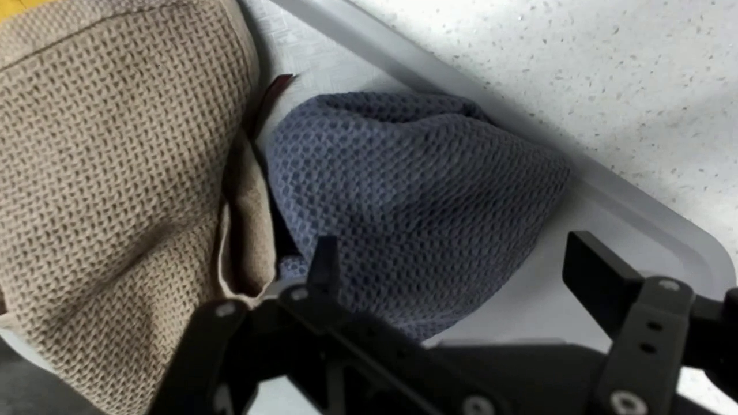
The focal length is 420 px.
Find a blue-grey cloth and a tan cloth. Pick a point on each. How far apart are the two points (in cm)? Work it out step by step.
Blue-grey cloth: pixel (404, 172), depth ≈ 18.0 cm
Tan cloth: pixel (116, 144), depth ≈ 19.6 cm
Difference in the image plane ≈ 13.4 cm
Depth difference = 19.6 - 18.0 = 1.6 cm
Total distance = √(difference in the image plane² + depth difference²) = √(13.4² + 1.6²) = 13.5 cm
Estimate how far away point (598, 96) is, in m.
0.233
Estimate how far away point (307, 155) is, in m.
0.182
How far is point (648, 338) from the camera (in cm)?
8.6
